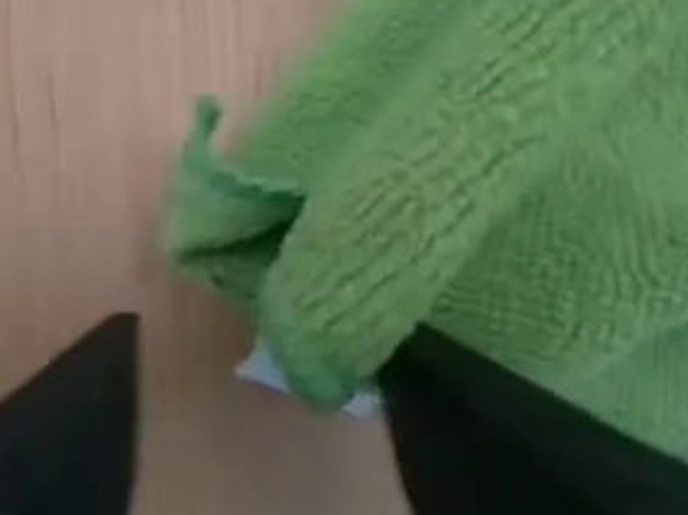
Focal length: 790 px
(1) Can you tell me which is farther away, the point at (142, 168) or the point at (373, 149)?
a) the point at (142, 168)
b) the point at (373, 149)
Solution: a)
(2) nearer the camera? the point at (482, 385) or the point at (511, 229)
a) the point at (511, 229)
b) the point at (482, 385)
Solution: b)
(3) Check whether the distance from the camera to the point at (346, 81) exceeds 8cm.
a) No
b) Yes
Solution: b)
